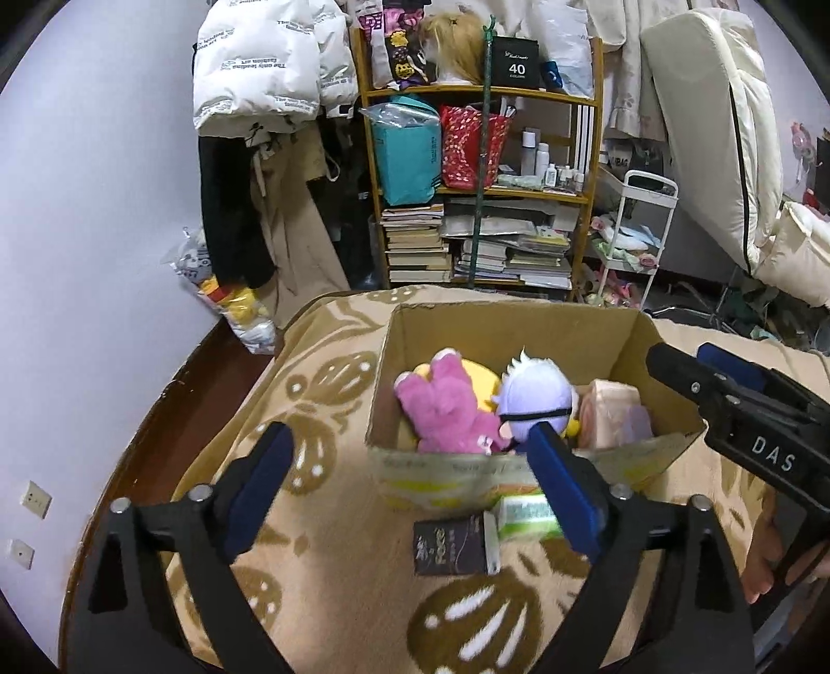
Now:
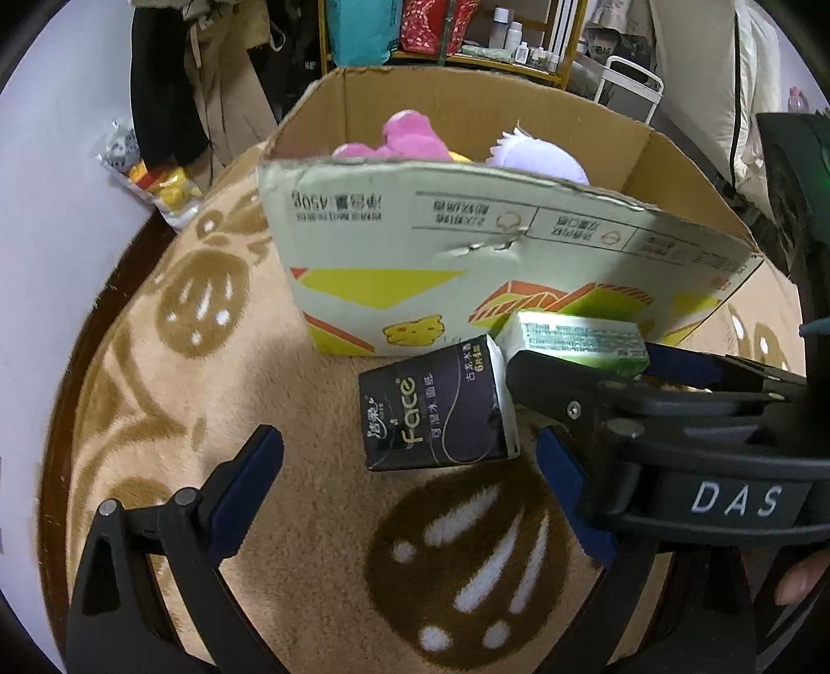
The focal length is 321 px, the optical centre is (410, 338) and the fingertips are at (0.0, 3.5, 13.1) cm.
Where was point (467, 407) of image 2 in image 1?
[470, 547]
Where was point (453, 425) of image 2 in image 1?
[462, 556]
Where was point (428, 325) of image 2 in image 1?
[453, 501]
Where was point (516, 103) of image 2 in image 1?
[525, 322]
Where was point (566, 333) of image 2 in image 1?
[533, 507]
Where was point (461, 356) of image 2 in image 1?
[469, 522]
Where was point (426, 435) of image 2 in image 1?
[448, 559]
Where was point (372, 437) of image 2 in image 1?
[419, 557]
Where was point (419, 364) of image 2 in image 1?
[447, 522]
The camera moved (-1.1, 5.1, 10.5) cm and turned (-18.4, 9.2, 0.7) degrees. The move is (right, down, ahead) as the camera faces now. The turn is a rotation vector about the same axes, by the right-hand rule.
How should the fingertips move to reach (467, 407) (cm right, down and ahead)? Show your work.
Same point in image 1: (470, 547)
Lens distortion: too large to triangulate
Estimated depth ≈ 11.3 cm
Right of the camera = (x - centre x) · depth / focal length = (467 - 410) · 11.3 / 321 = 2.0 cm
Down from the camera = (y - centre y) · depth / focal length = (407 - 338) · 11.3 / 321 = 2.4 cm
Offset = (right, down, depth) - fingertips = (2.0, 2.4, 11.3) - (0.0, 3.5, 13.1) = (2.0, -1.1, -1.8) cm
Would closing now pinch that exact spot? maybe
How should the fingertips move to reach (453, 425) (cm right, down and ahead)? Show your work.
Same point in image 1: (462, 556)
Lens distortion: too large to triangulate
Estimated depth ≈ 11.4 cm
Right of the camera = (x - centre x) · depth / focal length = (453 - 410) · 11.4 / 321 = 1.5 cm
Down from the camera = (y - centre y) · depth / focal length = (425 - 338) · 11.4 / 321 = 3.1 cm
Offset = (right, down, depth) - fingertips = (1.5, 3.1, 11.4) - (0.0, 3.5, 13.1) = (1.5, -0.4, -1.7) cm
Would closing now pinch that exact spot? yes
